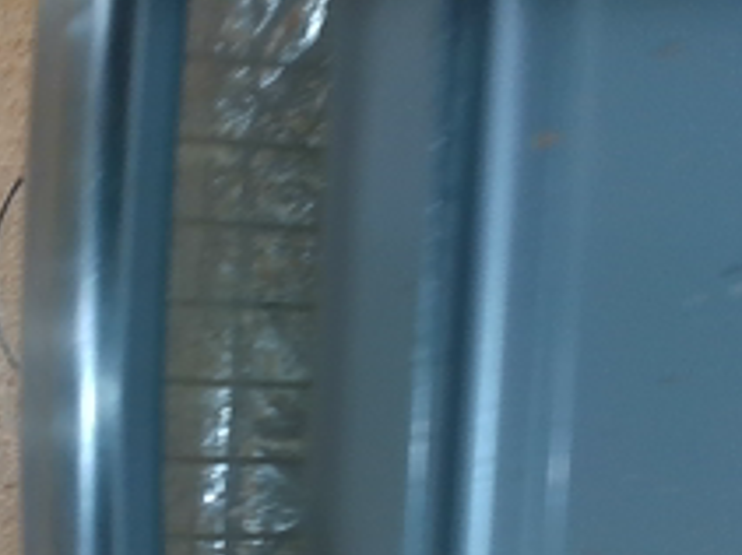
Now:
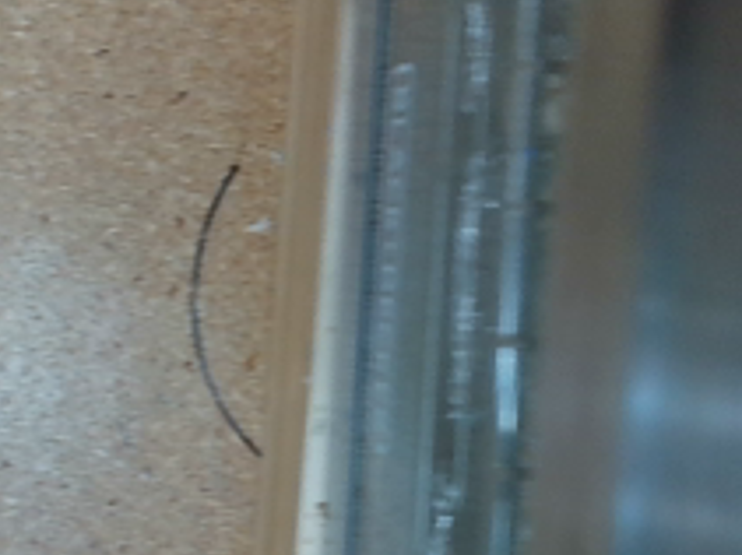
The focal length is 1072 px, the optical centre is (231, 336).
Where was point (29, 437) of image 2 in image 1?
out of view
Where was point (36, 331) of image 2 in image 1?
out of view
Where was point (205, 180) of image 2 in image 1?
out of view
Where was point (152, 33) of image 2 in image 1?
out of view
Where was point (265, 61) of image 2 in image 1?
hidden
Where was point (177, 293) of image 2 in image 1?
out of view
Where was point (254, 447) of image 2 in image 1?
hidden
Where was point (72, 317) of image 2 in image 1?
out of view
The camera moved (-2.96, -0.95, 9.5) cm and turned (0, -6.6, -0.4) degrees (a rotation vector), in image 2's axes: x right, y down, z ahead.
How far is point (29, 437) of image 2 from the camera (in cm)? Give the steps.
In image 1: out of view, so can't triangulate
Depth ≈ 27.4 cm
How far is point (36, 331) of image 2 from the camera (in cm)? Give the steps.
In image 1: out of view, so can't triangulate
Depth ≈ 27.0 cm
